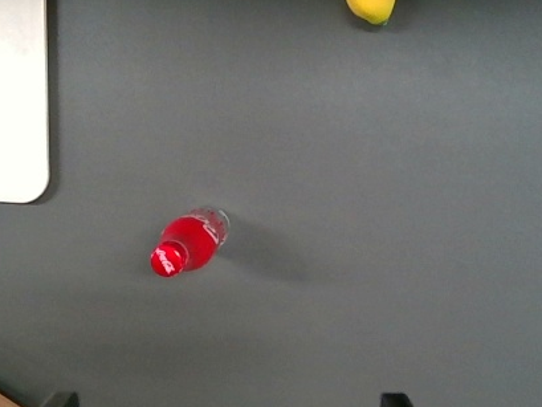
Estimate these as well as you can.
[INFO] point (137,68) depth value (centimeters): 58.2
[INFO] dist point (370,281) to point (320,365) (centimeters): 11.8
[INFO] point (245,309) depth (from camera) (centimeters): 60.4
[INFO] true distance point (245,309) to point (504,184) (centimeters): 32.6
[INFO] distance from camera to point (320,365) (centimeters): 60.7
